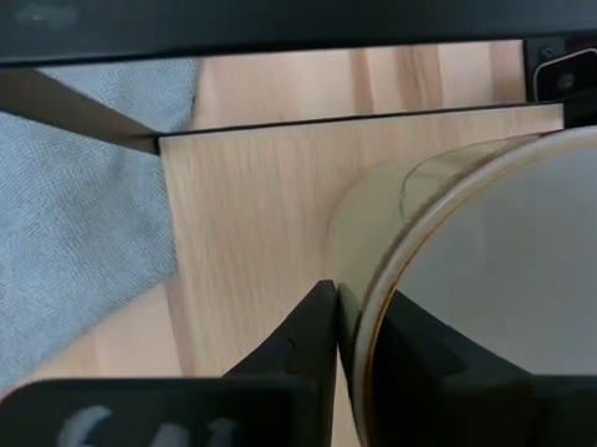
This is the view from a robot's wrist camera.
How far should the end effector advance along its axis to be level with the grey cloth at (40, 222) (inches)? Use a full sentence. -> The gripper's remaining advance to be level with the grey cloth at (40, 222) is 3.7 inches.
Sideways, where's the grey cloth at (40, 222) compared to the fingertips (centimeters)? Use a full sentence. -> The sideways correction needed to align the end effector with the grey cloth at (40, 222) is 14.7 centimeters left.
